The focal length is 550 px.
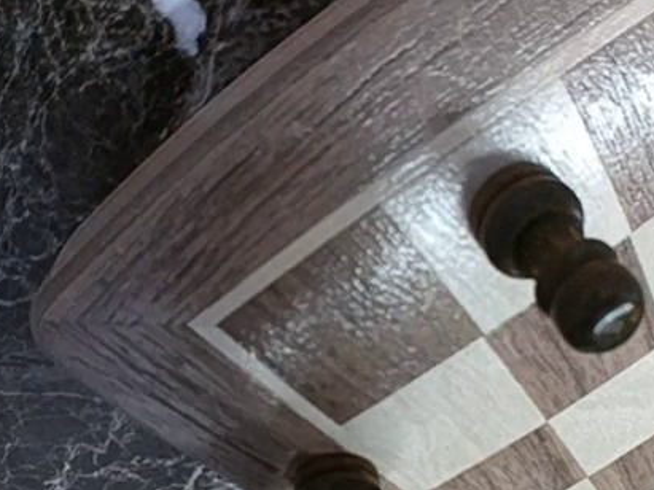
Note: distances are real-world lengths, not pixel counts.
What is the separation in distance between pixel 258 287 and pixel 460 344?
34mm

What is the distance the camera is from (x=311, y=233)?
0.073 metres

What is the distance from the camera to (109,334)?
78 millimetres

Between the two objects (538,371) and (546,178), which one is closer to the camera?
(546,178)

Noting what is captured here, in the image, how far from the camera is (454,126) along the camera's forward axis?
0.223 feet

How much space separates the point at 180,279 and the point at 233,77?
0.035m

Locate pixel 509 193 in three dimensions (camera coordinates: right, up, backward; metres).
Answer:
(0.023, 0.007, -0.067)

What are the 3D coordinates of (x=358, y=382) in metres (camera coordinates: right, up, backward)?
(0.005, -0.023, -0.088)

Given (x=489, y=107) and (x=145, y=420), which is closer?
(x=489, y=107)

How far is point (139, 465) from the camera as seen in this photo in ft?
0.420

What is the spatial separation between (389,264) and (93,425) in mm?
88

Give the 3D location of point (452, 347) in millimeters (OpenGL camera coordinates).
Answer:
(21, -17, -86)

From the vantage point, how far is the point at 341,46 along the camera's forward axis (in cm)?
6.2

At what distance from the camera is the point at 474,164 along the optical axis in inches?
2.79

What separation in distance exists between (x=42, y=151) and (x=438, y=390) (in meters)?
0.082

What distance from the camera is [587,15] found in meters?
0.061

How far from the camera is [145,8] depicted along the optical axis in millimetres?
79

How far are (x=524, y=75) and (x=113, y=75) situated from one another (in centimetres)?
6.4

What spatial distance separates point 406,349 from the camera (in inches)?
3.36
